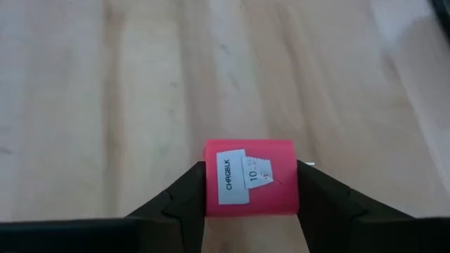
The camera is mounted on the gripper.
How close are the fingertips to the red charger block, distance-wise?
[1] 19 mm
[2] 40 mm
1
